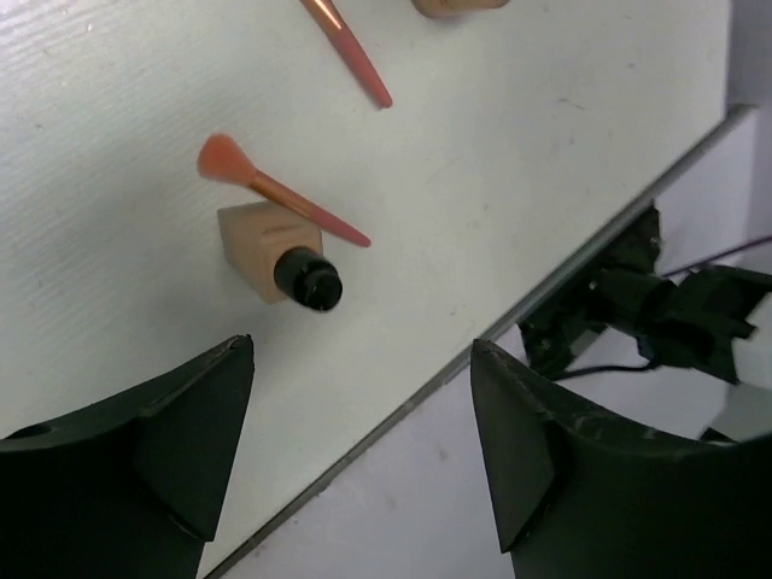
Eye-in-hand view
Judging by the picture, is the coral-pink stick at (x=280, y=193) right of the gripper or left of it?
left
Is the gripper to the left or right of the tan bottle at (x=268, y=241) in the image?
right
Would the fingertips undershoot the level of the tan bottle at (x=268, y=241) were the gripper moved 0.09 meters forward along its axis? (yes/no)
No.
